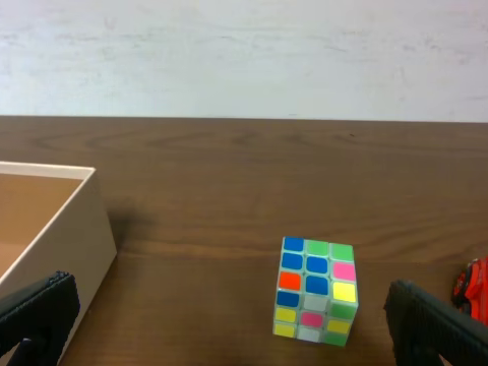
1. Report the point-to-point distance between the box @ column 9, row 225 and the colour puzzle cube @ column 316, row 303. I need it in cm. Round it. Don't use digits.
Twenty-nine centimetres.
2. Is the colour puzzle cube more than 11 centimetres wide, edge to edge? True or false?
False.
